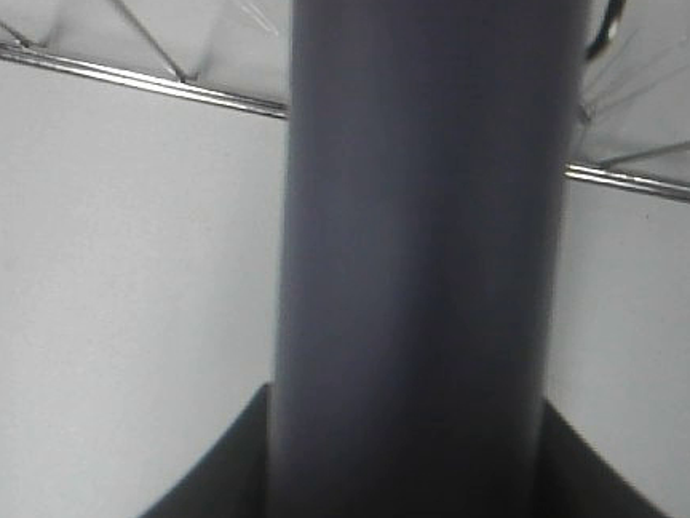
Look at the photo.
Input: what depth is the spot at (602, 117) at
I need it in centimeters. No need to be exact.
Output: about 21 centimeters
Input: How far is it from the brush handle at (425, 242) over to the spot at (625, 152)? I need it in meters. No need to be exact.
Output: about 0.14 meters
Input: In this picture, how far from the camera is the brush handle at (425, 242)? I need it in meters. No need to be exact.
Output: about 0.08 meters
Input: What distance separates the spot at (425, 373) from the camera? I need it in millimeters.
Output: about 83 millimeters
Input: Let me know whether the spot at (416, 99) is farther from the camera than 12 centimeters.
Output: no
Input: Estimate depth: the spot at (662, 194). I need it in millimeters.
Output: about 208 millimeters
